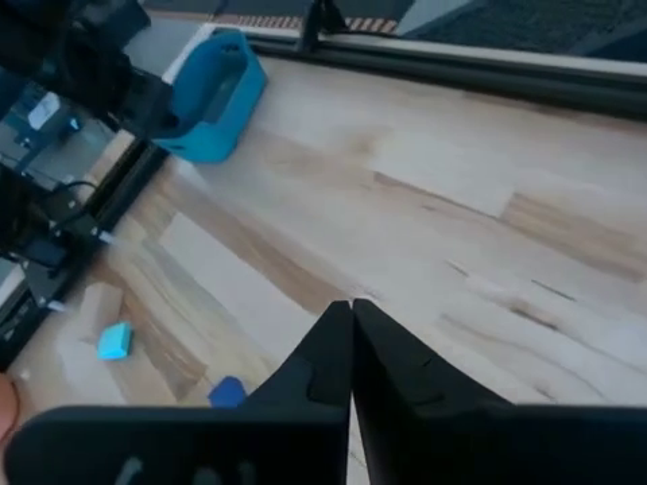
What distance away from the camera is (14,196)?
1.595 feet

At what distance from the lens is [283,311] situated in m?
0.365

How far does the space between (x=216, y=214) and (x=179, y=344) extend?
143 mm

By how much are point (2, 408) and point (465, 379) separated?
0.585m

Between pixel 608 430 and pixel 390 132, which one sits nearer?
pixel 608 430

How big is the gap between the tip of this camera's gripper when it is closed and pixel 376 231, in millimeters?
251

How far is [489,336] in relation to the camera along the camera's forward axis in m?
0.275

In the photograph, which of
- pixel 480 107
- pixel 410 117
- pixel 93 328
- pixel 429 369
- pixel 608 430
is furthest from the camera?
pixel 93 328

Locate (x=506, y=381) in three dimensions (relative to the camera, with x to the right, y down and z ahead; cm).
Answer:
(10.7, 8.2, 25.9)

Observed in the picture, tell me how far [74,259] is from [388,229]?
416 millimetres

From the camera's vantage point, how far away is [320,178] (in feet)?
1.364

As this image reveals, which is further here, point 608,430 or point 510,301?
point 510,301

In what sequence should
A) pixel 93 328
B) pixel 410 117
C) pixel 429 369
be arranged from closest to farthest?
pixel 429 369 < pixel 410 117 < pixel 93 328

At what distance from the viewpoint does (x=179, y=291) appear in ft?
1.457

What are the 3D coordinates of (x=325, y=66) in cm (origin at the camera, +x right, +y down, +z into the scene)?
(0.2, -19.8, 49.5)

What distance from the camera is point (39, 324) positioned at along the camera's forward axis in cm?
55.6

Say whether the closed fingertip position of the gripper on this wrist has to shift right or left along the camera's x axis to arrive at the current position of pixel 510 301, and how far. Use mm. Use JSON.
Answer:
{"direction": "right", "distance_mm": 111}

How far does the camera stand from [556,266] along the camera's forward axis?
0.275 metres

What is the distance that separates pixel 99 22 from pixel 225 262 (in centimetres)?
24.8

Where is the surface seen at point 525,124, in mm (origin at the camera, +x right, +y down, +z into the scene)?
(151, -88, 332)

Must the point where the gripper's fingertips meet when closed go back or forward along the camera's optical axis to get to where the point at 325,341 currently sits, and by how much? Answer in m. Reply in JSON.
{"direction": "back", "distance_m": 0.029}

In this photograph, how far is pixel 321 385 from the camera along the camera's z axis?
64 millimetres

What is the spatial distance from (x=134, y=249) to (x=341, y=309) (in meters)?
0.485

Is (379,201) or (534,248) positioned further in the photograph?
(379,201)

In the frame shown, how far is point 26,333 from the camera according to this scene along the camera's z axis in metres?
0.550

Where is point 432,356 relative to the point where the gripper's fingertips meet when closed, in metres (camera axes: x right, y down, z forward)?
(0.012, 0.000, -0.034)
